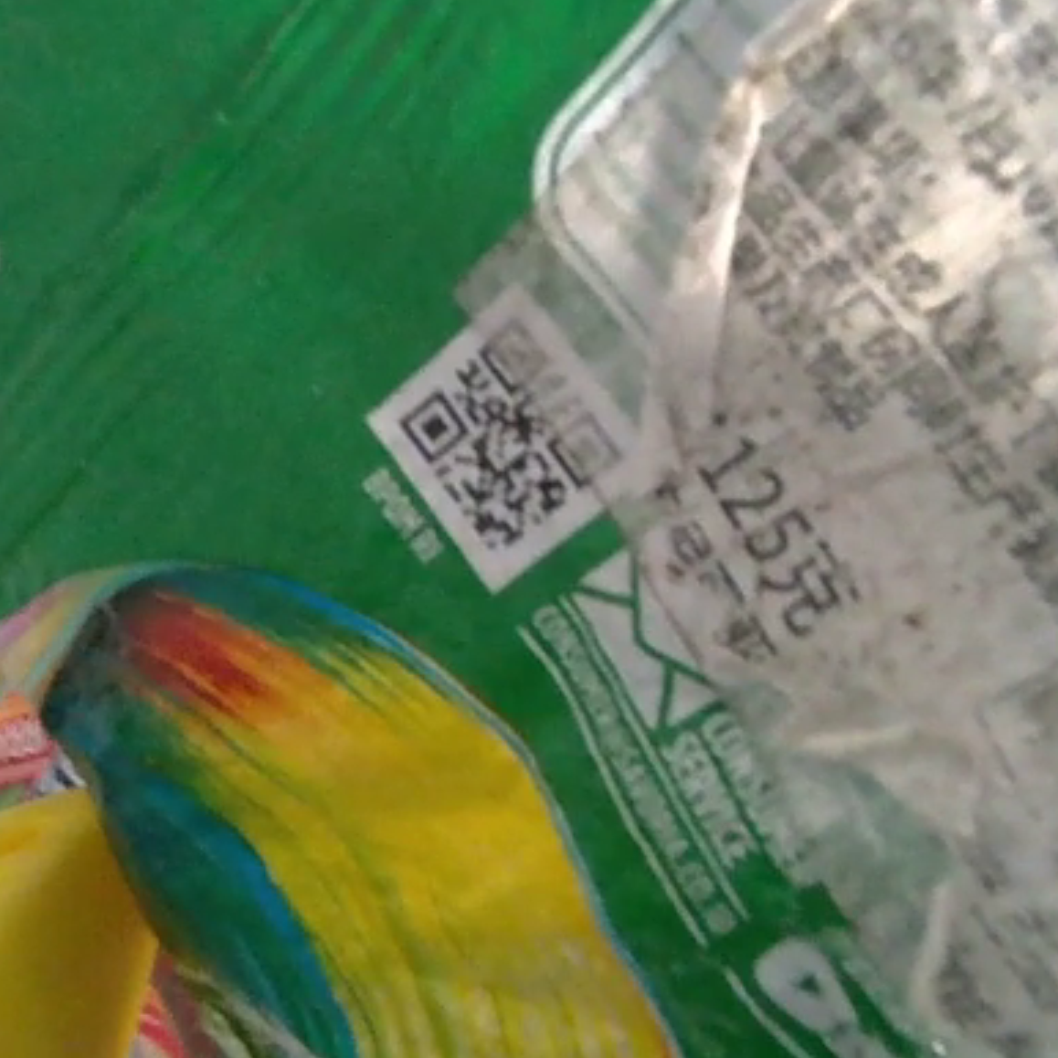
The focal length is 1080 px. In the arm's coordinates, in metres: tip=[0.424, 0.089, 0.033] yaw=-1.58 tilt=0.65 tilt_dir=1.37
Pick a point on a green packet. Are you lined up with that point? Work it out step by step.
Green packet: pixel (280, 130)
Where the gripper would land if lowered straight down: (527, 837)
Error right in the image ≈ -0.002 m
Error up in the image ≈ 0.060 m
Image right, in the arm's axes = (cos(yaw), sin(yaw)) = (cos(-1.58), sin(-1.58)) = (-0.009, -1.000)
Image up, in the arm's axes = (-sin(yaw), cos(yaw)) = (1.000, -0.009)
Move = error right · image right + error up · image up = -0.002 · (-0.009, -1.000) + 0.060 · (1.000, -0.009) = (0.060, 0.001) m
Goal = tip + move = (0.424, 0.089) + (0.060, 0.001) = (0.484, 0.090) m
Distance to move = √(0.060² + 0.001²) = 0.060 m
Lined up (within 0.02 m)? 0.060 ≥ 0.02, so no
